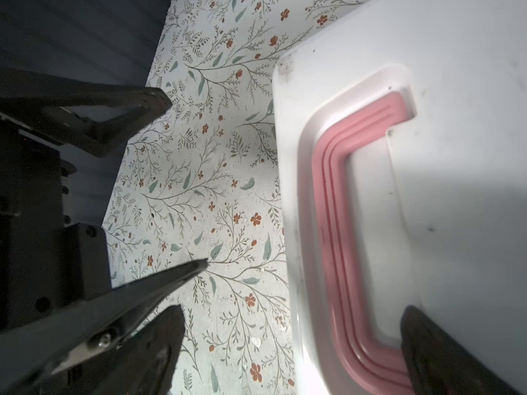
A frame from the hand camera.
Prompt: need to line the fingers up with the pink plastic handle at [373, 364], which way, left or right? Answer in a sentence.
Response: The pink plastic handle at [373, 364] lies to the gripper's right.

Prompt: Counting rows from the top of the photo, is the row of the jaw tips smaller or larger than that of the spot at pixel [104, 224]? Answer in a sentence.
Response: The row number is larger for the jaw tips.

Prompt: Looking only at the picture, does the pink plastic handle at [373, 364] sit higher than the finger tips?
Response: No.

